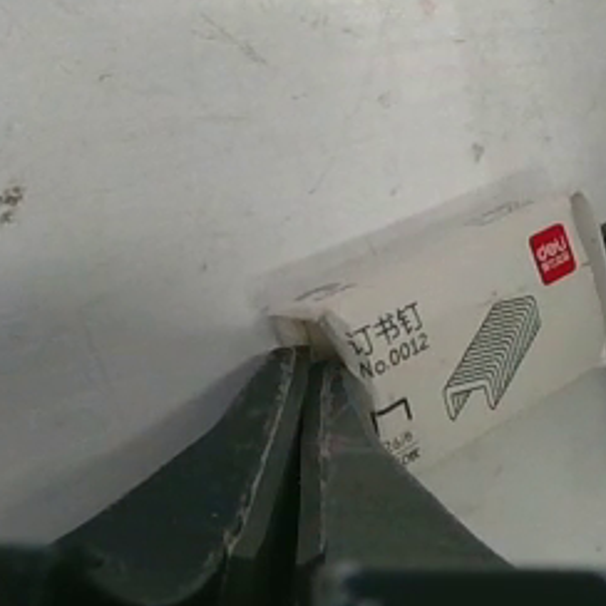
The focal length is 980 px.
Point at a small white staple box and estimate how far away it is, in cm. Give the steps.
Location: (468, 331)
Opposite edges: (423, 246), (508, 417)
Apparent size = √((508 − 423)² + (417 − 246)²) = 191 px
True size ≈ 3.0 cm
Distance = focal length × true size ÷ apparent size = 980 × 3.0 ÷ 191 = 15.4 cm
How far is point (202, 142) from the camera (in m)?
0.147
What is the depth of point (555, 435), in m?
0.181
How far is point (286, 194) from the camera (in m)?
0.154
